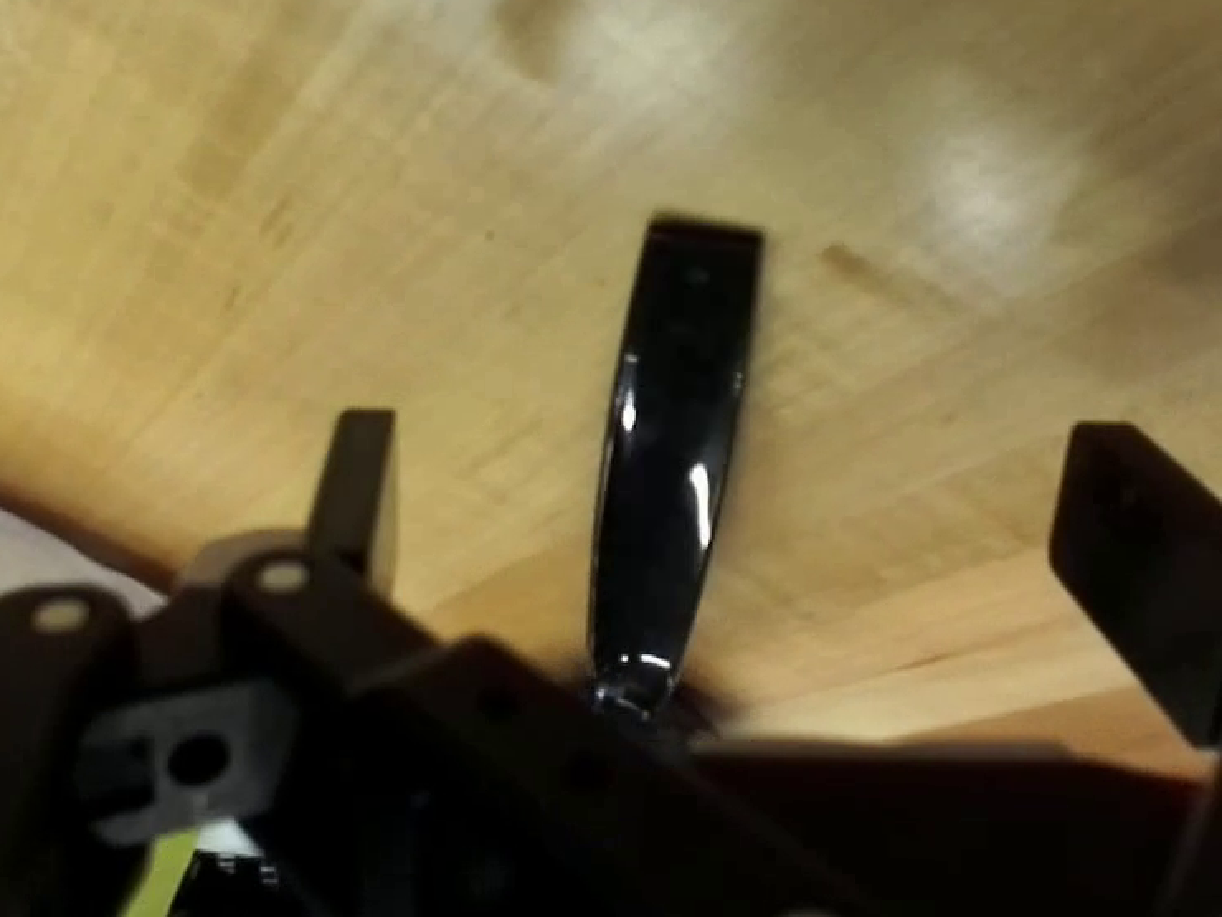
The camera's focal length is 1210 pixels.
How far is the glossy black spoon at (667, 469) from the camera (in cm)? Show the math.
Physical size ~ 2.1 cm
Opposite edges: (604, 459), (728, 480)
Size in the image = sqrt((728 - 604)**2 + (480 - 459)**2) = 126 px
Depth = focal length * physical size / size in the image = 1210 * 2.1 / 126 = 20.2 cm
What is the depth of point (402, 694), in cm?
8.9
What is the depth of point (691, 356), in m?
0.183
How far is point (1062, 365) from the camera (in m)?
0.175
